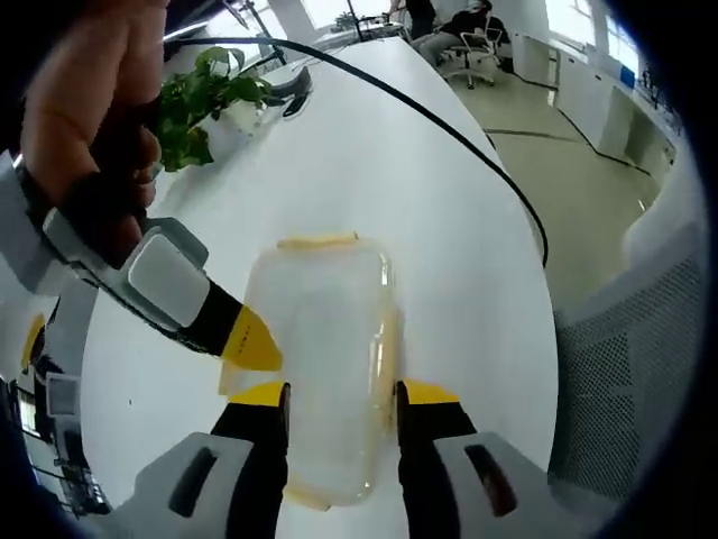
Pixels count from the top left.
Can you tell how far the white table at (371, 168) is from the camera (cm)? Approximately 29.2 centimeters.
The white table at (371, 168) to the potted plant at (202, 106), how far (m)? It's about 0.385 meters.
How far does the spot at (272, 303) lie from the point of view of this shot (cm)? Close to 24.3 centimeters.
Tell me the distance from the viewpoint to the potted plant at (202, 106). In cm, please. Approximately 31.3 centimeters.
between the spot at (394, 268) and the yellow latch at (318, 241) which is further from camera The yellow latch at (318, 241) is further.
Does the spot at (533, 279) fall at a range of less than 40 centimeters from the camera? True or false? True.
